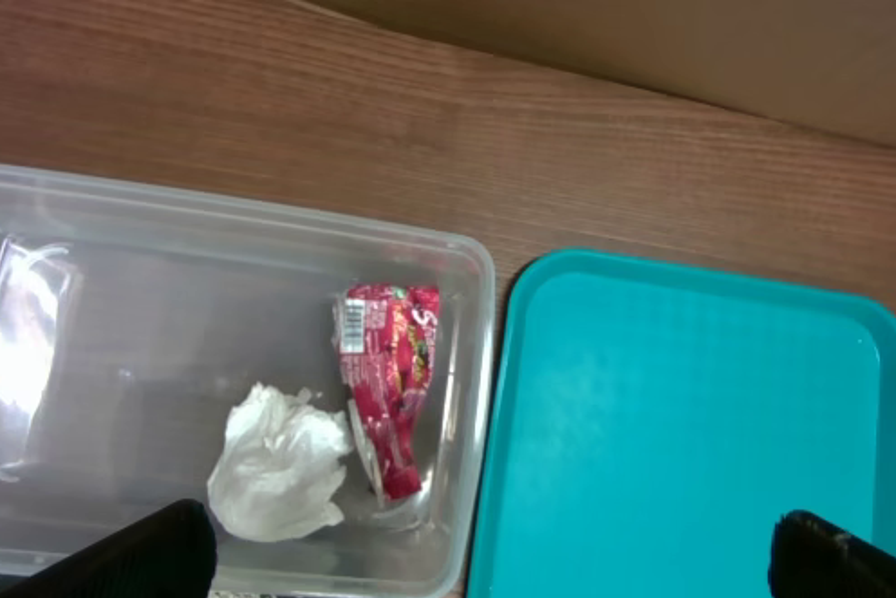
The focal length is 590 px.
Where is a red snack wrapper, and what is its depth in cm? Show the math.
Pixel: (387, 315)
Endpoints: (370, 473), (390, 286)
Size in pixels = sqrt((390 - 370)**2 + (473 - 286)**2) = 188 px
Actual size ~ 11.5 cm
Distance from the camera = focal length * actual size / size in pixels = 590 * 11.5 / 188 = 36.1 cm
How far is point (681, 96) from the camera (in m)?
0.450
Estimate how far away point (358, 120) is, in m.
0.418
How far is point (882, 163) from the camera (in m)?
0.468
